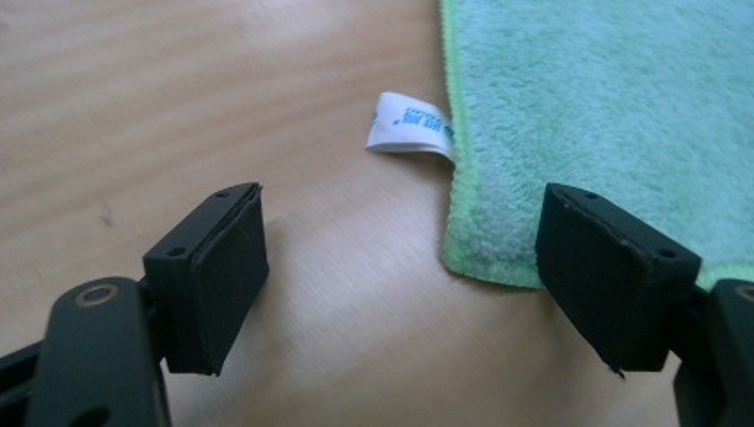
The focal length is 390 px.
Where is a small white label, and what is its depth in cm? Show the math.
Position in the image: (411, 128)
Edge pixels: (373, 120), (452, 130)
Size in the image = √((452 − 373)² + (130 − 120)²) = 80 px
Physical size ≈ 2.5 cm
Distance from the camera = focal length × physical size / size in the image = 390 × 2.5 / 80 = 12.2 cm
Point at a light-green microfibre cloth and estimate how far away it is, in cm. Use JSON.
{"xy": [600, 88], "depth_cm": 12.9}
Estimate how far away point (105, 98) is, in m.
0.124
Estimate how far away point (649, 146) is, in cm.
12.1
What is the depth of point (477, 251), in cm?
10.5
